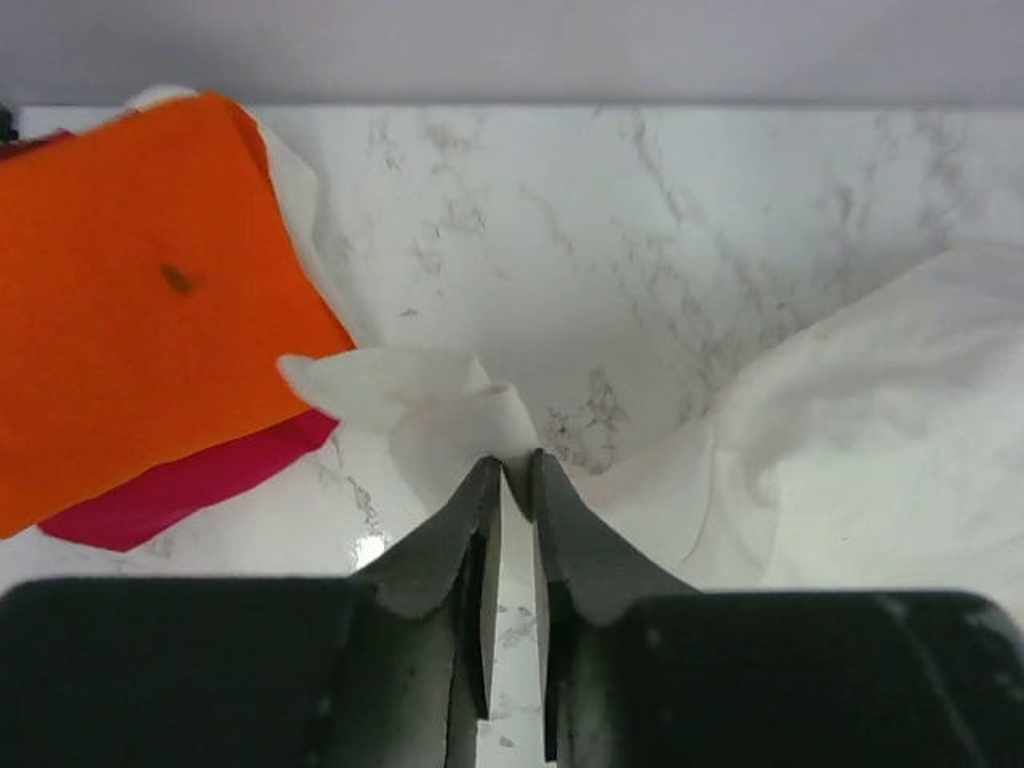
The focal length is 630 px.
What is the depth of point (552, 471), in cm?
12.6
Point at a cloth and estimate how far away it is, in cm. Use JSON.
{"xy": [154, 300], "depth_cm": 34.8}
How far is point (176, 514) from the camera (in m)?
0.41
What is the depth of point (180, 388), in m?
0.35
